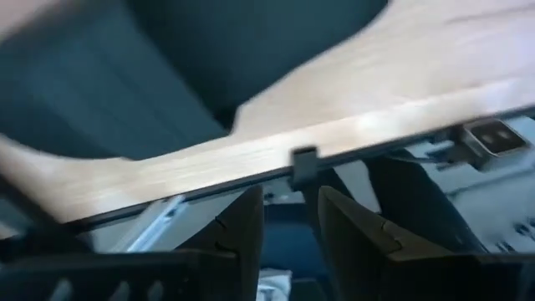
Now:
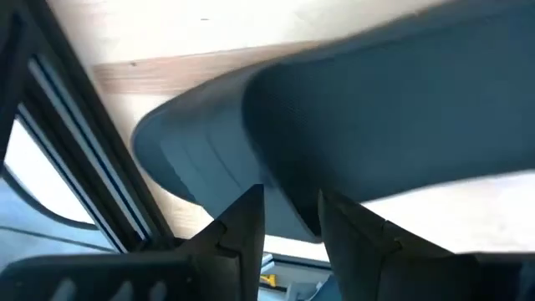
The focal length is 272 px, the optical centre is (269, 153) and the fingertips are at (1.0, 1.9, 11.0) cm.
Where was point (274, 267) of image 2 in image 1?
[188, 207]
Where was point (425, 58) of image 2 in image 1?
out of view
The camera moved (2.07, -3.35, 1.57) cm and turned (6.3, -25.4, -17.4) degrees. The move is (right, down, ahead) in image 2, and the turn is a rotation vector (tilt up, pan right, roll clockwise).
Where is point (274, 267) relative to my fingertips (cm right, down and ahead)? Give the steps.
In image 1: (188, 207)
Lens distortion: small
Corrected for the turn = (188, 207) rotated by (-6.3, 25.4, 17.4) degrees = (292, 228)
Shift in y = 228 − 267 = -39 px
Pixels from centre = 228 − 153 = 75 px
Depth = (focal length × move down − pixels from centre × move ahead) / shift = (272 × (-3.35) − 75 × 1.57) / (-39) = (-911.2 − 117.75) / (-39) = -1028.95 / (-39) = 26.4 cm
Right of the camera = (x − centre x) × depth / focal length = (274 − 269) × 26.4 / 272 = 0.5 cm
Down from the camera = (y − centre y) × depth / focal length = (267 − 153) × 26.4 / 272 = 11.1 cm
From the fingertips = (right, down, depth) − fingertips = (0.5, 11.1, 26.4) − (1.0, 1.9, 11.0) = (-0.5, 9.2, 15.4) cm
Is that point where the fingertips would close? no
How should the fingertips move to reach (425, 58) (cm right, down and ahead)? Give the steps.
In image 1: out of view, so can't triangulate
Depth ≈ 12.2 cm
Right of the camera = (x − centre x) × depth / focal length = (425 − 269) × 12.2 / 272 = 7.0 cm
Down from the camera = (y − centre y) × depth / focal length = (58 − 153) × 12.2 / 272 = -4.3 cm
From the fingertips = (right, down, depth) − fingertips = (7.0, -4.3, 12.2) − (1.0, 1.9, 11.0) = (6.0, -6.2, 1.2) cm
Is that point where the fingertips would close? no
